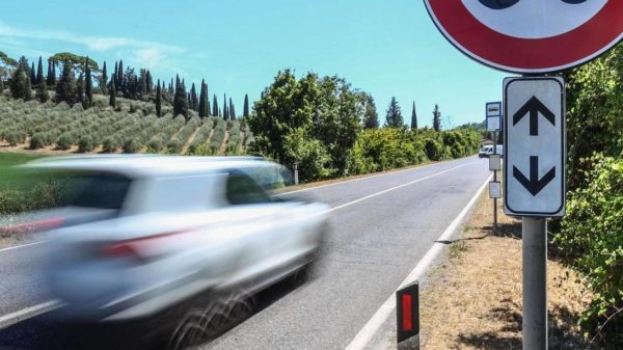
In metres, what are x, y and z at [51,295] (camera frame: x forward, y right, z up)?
(4.52, -2.33, -1.08)

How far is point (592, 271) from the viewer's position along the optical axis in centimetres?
409

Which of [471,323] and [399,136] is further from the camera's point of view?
[399,136]

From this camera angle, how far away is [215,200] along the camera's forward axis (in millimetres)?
5141

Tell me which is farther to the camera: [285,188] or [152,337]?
[285,188]

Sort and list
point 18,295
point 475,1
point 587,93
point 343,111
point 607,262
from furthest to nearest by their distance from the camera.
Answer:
point 343,111 > point 18,295 > point 587,93 > point 607,262 > point 475,1

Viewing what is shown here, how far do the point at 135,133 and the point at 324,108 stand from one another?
30277 millimetres

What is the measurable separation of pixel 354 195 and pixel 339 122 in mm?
13744

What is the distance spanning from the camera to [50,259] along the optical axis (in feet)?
14.6

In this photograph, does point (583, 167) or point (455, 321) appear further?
point (583, 167)

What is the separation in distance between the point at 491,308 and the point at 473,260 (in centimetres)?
266

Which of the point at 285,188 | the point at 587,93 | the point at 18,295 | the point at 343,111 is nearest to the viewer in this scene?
the point at 587,93

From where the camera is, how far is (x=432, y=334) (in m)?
5.06

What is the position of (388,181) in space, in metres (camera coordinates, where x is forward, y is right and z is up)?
(27.72, 4.24, -0.34)

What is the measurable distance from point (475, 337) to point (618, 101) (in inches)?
99.0

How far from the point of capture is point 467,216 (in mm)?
13867

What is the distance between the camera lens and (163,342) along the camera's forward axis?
4531mm

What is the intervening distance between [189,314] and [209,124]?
249 feet

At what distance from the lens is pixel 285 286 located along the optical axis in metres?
6.64

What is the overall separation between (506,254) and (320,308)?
14.6 ft

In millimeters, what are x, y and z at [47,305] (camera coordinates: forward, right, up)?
(5383, -2814, -1393)

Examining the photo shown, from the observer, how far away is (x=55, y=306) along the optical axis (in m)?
4.49

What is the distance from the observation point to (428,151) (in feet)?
211
